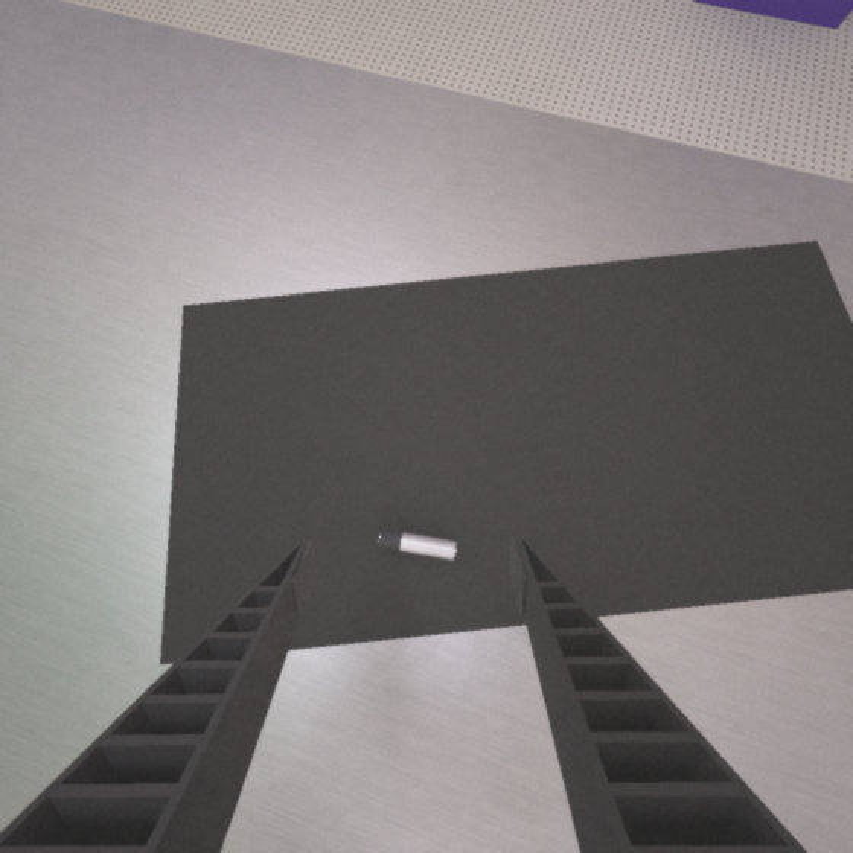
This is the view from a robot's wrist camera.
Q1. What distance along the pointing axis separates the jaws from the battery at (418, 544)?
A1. It's 2.5 inches.

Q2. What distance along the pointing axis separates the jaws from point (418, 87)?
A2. It's 11.7 inches.

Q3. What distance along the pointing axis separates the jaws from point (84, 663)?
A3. It's 1.4 inches.

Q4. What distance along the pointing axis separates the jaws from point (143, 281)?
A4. It's 7.4 inches.

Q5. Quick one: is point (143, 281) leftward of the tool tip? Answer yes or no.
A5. Yes.

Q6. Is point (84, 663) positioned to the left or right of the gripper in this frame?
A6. Confirmed: left.

